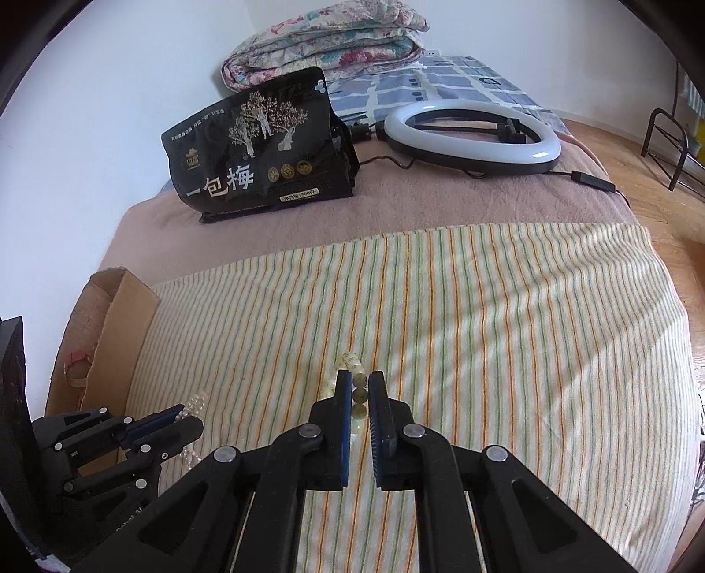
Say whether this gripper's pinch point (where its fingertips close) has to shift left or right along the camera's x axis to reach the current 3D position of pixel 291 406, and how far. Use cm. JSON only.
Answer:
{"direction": "left", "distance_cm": 4.5}

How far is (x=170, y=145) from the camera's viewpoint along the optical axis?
24.6cm

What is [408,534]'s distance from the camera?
0.117 m

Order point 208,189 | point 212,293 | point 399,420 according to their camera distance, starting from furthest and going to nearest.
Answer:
1. point 208,189
2. point 212,293
3. point 399,420

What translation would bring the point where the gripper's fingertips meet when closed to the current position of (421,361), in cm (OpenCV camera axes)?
(4.2, -0.1, 4.0)

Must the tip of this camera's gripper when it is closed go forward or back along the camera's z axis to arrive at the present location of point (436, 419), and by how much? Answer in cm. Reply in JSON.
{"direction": "forward", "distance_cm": 2.1}

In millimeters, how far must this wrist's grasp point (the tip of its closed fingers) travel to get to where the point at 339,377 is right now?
17

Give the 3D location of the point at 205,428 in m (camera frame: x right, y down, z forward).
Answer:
(-0.122, 0.099, 0.180)

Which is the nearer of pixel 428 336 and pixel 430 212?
pixel 428 336

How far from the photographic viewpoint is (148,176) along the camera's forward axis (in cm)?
53.6

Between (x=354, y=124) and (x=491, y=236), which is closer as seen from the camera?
(x=491, y=236)

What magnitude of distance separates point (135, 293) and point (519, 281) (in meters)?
0.383

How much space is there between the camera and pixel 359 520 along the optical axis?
128mm

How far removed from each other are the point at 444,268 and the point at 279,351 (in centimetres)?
14.3

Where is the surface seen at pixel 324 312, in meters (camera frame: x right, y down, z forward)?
(-0.023, 0.005, 0.207)

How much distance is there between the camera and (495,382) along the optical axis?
5.94 inches

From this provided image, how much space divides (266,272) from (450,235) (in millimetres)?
171

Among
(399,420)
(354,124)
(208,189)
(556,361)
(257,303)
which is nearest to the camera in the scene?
(399,420)

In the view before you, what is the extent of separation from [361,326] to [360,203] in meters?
0.146

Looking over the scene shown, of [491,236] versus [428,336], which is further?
[491,236]

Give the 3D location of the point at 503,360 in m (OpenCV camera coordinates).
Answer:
(0.097, 0.035, 0.156)

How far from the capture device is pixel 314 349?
0.194 meters

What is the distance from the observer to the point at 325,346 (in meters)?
0.192

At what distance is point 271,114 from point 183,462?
0.337 meters

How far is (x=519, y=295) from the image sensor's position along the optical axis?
0.172 metres

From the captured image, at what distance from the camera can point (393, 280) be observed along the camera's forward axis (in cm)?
20.7

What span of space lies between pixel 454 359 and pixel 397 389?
0.137ft
